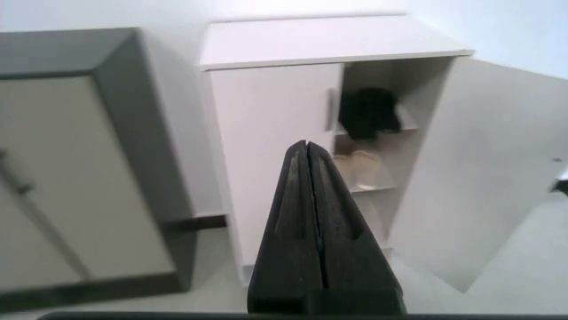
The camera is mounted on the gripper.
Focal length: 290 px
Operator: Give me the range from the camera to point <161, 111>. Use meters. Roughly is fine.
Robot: 0.82
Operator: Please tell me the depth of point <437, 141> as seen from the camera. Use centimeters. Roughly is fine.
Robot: 66
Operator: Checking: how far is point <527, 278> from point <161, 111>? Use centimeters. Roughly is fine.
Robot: 132
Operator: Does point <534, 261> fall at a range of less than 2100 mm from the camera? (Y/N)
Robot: Y
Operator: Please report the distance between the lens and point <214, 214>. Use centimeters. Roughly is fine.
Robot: 113
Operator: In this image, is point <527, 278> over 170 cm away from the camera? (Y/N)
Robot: N
